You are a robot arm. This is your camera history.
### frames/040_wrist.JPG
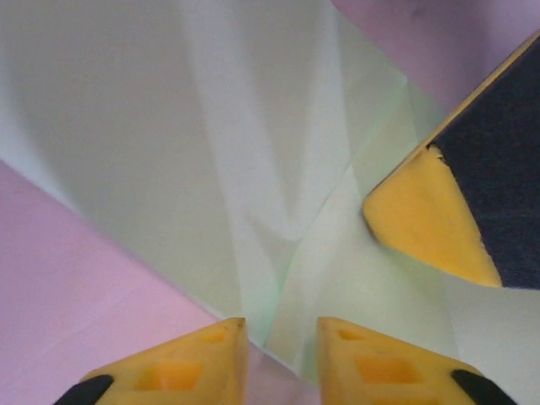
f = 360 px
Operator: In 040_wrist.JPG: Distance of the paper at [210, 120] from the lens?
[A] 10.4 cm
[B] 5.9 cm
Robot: A
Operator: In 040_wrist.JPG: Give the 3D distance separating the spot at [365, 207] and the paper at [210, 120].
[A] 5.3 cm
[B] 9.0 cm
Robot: A
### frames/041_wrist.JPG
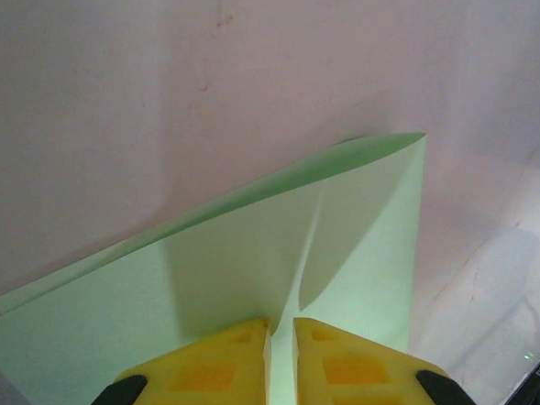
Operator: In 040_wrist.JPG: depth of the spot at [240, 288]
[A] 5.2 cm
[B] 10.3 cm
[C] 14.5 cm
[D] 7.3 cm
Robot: B
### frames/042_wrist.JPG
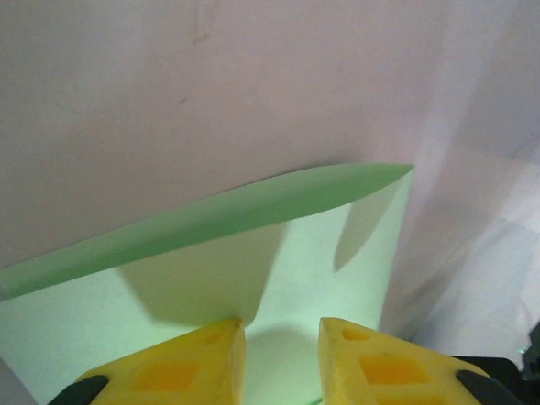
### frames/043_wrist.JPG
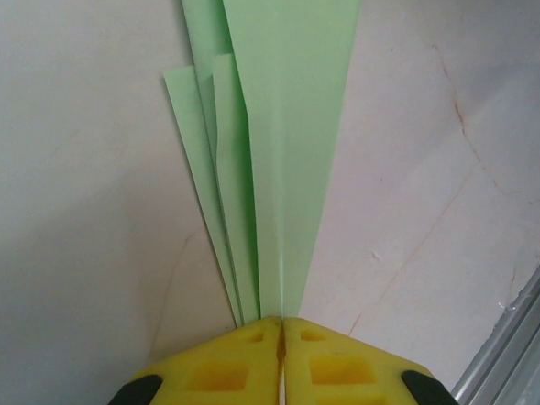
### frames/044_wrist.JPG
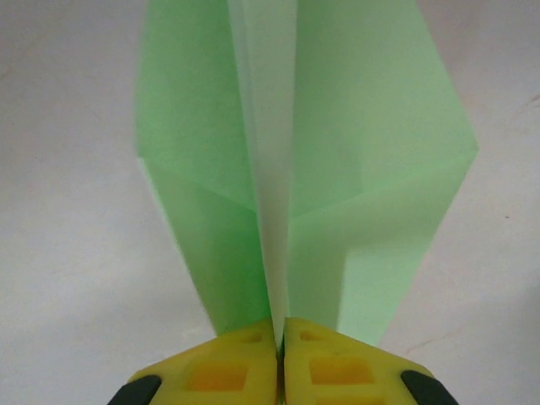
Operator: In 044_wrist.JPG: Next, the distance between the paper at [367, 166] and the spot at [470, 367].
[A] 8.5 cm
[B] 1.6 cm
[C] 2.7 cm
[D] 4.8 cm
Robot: A
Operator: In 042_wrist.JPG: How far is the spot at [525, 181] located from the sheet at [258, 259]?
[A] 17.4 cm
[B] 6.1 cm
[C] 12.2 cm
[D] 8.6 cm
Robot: A
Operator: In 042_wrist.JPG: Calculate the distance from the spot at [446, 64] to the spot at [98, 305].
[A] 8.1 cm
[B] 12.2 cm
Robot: B
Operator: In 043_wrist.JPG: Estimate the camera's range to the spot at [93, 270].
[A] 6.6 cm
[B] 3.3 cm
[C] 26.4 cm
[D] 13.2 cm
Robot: A
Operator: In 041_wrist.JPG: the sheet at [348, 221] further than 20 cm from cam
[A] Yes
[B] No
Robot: B
